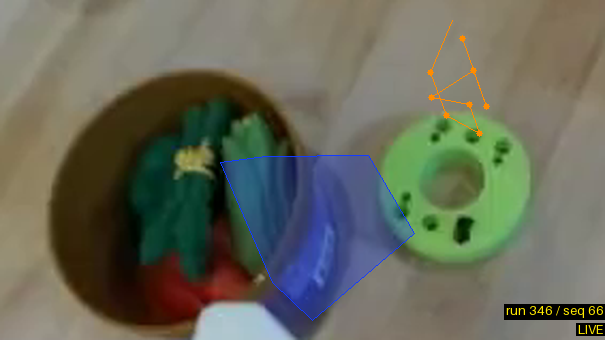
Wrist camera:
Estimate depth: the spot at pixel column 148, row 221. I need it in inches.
16.9in

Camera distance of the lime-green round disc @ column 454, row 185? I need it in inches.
17.9in

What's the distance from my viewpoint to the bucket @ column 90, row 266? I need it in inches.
17.0in

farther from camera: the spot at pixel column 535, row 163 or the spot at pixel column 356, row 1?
The spot at pixel column 356, row 1

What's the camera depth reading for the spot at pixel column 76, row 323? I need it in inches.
19.9in

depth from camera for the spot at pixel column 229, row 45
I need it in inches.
22.7in

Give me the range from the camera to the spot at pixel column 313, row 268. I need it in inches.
15.6in

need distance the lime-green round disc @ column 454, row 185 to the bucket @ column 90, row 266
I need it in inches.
8.2in

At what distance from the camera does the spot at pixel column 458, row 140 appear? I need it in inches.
17.9in

